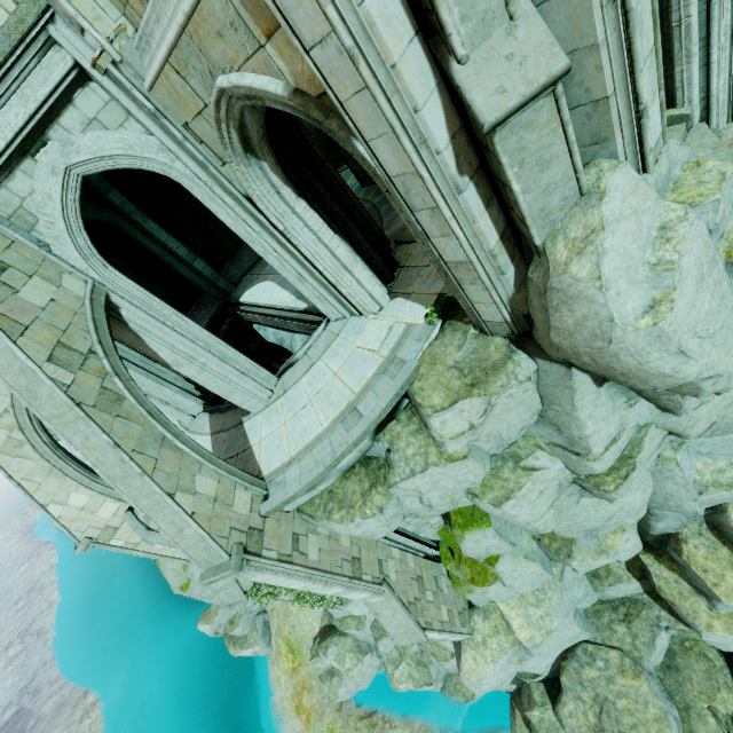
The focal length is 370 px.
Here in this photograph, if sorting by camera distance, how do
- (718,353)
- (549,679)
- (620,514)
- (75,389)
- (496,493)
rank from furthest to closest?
(549,679)
(620,514)
(496,493)
(75,389)
(718,353)

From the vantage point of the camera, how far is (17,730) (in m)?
31.3

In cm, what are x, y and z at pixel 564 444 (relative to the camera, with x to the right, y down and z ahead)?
(365, 145, 678)

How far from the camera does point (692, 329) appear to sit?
416 cm

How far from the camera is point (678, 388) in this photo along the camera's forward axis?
5160 millimetres

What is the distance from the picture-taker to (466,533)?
30.9 feet

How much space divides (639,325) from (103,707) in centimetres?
4492

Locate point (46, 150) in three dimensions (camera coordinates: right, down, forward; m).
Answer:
(-5.12, -3.45, 5.86)

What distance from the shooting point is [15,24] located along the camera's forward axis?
4.91 m

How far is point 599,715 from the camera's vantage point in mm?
10516

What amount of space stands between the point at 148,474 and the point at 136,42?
6.45m

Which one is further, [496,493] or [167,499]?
[496,493]

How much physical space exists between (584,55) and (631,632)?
14548 mm

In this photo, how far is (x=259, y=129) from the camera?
555cm

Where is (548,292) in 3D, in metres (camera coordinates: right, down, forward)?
(2.26, -0.92, 4.55)

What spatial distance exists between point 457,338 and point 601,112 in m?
3.80

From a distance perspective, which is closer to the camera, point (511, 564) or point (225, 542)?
point (225, 542)

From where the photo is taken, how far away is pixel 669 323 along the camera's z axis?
13.0 feet

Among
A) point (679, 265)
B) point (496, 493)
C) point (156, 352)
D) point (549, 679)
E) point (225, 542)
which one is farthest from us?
point (549, 679)

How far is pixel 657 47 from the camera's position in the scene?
145 inches

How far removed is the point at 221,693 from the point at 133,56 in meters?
36.9

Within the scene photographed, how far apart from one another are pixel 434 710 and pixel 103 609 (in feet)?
130

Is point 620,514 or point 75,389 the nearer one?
point 75,389
